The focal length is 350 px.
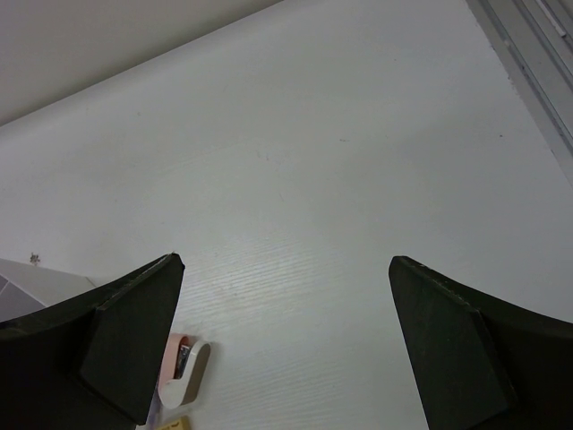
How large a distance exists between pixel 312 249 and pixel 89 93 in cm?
44.0

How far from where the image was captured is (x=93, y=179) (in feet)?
1.59

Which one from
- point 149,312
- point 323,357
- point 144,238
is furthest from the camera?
point 144,238

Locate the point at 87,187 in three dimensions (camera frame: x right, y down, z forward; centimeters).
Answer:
(-27.0, -3.6, 48.3)

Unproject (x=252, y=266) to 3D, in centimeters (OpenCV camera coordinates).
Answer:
(-3.2, 5.6, 37.3)

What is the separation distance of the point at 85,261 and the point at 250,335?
0.24 meters

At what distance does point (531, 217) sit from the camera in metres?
0.31

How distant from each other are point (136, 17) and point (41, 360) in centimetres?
52.6

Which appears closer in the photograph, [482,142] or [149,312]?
[149,312]

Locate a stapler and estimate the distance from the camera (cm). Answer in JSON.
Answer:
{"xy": [183, 372], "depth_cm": 33.4}

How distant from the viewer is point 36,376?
64 mm

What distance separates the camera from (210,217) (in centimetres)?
40.8

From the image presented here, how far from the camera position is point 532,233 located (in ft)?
1.00

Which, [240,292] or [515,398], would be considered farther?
[240,292]

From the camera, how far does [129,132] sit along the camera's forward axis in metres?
0.49

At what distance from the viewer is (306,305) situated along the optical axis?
34.3cm

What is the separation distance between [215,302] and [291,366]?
0.340 ft

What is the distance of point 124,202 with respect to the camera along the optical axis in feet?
1.49
